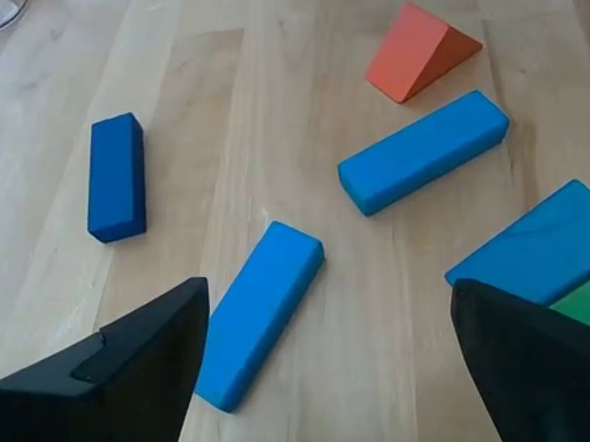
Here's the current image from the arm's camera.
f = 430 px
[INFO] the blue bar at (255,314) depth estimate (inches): 6.6
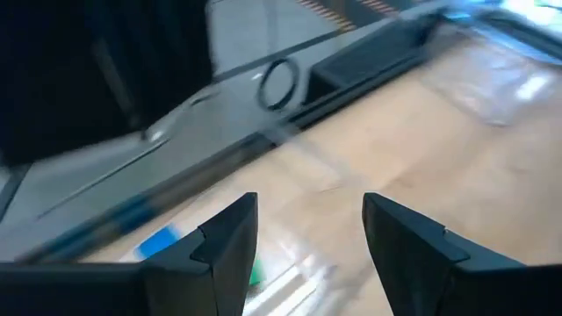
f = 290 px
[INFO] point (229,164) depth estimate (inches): 11.8
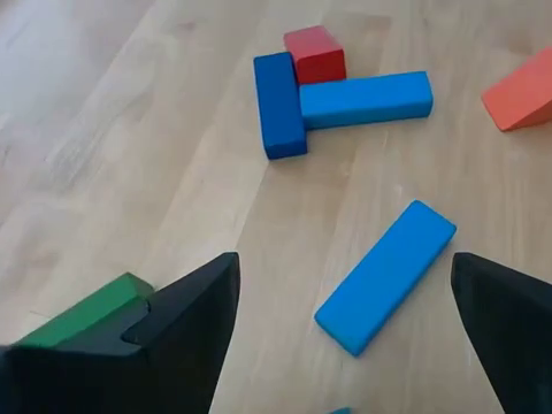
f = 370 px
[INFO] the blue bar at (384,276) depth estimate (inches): 6.5
